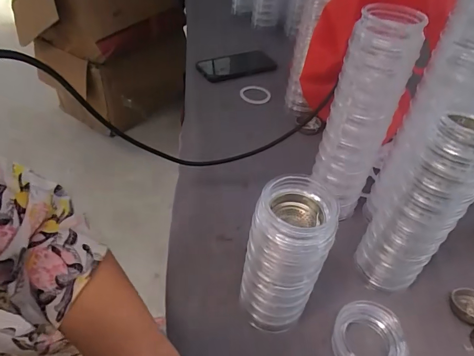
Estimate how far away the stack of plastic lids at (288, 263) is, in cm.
34.3
